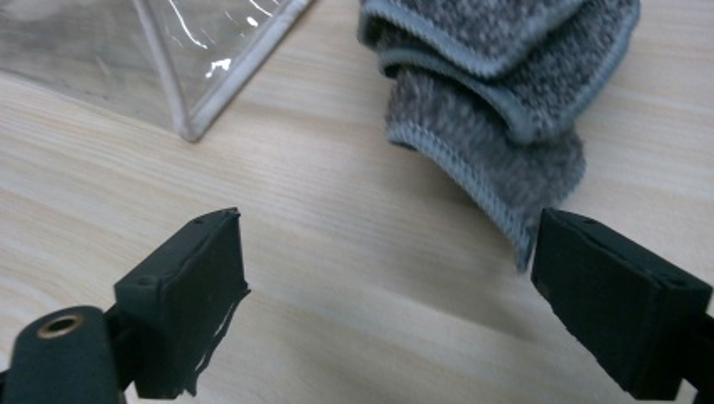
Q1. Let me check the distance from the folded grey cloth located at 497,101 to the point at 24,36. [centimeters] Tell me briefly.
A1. Around 30.8 cm.

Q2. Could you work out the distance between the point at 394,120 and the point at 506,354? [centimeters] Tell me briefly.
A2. ~7.5 cm

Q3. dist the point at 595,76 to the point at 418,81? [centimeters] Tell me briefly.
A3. Around 5.0 cm.

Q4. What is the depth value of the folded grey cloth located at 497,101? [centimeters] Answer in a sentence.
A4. Its depth is about 9.1 cm.

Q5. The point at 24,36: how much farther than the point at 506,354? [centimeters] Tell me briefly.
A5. 13.6 cm farther.

